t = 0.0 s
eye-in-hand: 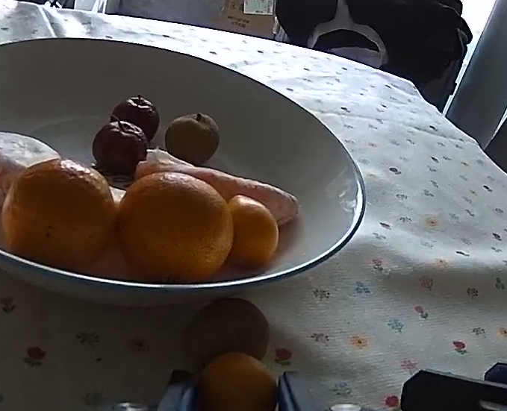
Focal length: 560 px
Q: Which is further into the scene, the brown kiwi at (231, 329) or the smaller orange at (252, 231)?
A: the smaller orange
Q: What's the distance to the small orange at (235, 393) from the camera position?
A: 14.1 centimeters
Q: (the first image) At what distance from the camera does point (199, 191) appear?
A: 18.6 centimeters
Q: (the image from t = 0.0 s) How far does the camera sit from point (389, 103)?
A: 47.7 centimeters
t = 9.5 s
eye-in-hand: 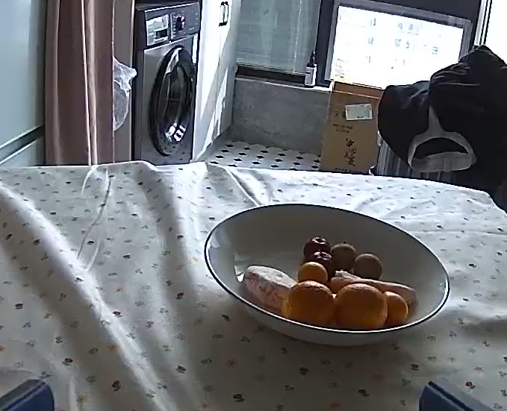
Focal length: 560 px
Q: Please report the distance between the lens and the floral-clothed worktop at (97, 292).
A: 43.7 centimeters
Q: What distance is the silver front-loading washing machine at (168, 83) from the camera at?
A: 202.0 centimeters
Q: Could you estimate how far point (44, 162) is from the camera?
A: 134.5 centimeters
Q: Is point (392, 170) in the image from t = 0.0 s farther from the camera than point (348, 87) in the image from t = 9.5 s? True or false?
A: false
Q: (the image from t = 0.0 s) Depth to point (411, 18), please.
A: 112.3 centimeters
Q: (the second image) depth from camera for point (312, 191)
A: 68.1 centimeters
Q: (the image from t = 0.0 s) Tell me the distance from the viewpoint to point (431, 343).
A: 22.8 centimeters
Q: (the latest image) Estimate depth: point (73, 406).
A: 32.3 centimeters
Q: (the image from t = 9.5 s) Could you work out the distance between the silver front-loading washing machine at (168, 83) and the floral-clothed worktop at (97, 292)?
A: 167.9 centimeters
